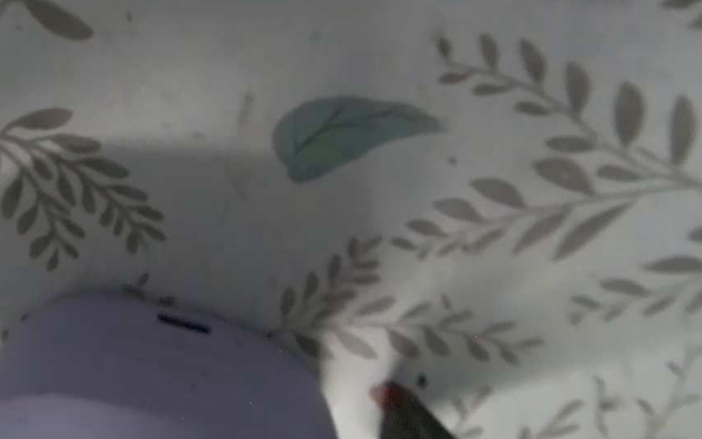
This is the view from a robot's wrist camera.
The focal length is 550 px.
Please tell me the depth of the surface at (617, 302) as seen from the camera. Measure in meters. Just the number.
0.102

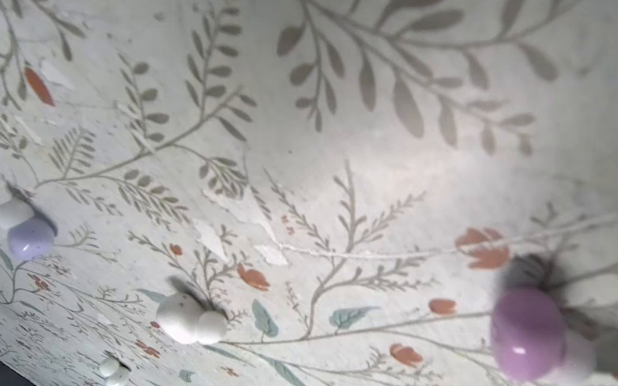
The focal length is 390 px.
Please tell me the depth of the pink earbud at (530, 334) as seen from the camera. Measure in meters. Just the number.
0.074

